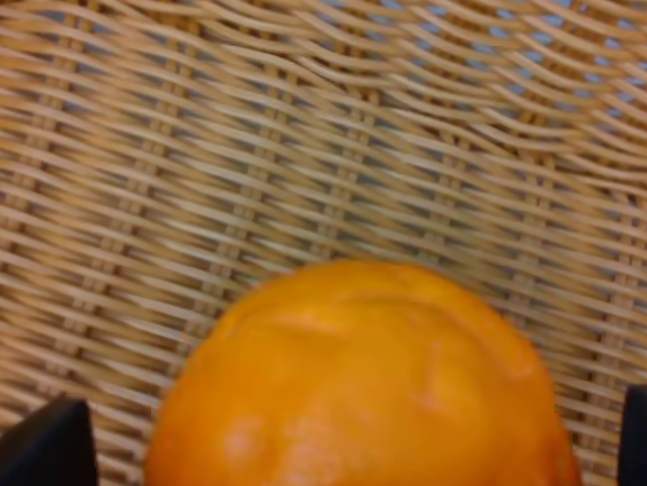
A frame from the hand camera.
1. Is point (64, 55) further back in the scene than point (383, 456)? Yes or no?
Yes.
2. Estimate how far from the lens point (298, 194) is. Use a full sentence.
The distance between the lens and point (298, 194) is 171 millimeters.
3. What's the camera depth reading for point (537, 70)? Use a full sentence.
The camera sees point (537, 70) at a depth of 161 millimeters.
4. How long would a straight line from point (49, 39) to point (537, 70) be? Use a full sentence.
Point (49, 39) and point (537, 70) sit about 115 millimeters from each other.
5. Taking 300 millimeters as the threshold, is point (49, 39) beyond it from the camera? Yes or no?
No.
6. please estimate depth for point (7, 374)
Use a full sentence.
The estimated depth of point (7, 374) from the camera is 163 millimeters.
